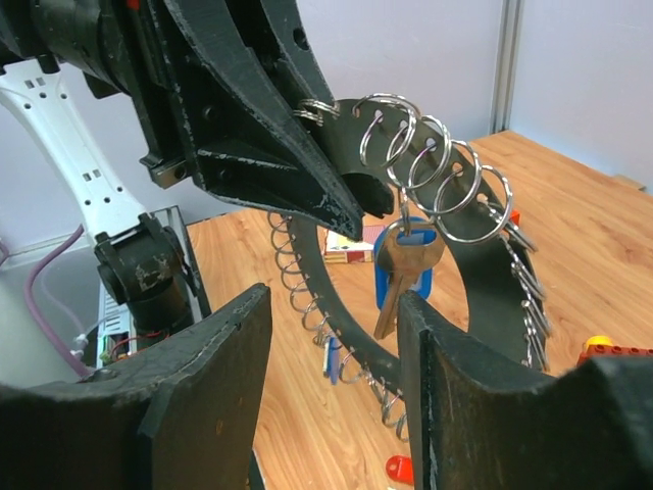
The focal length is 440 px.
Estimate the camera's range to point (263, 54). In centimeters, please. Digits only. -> 17.8
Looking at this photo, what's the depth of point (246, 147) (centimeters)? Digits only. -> 18.7
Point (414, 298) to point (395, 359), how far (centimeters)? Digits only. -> 8.9
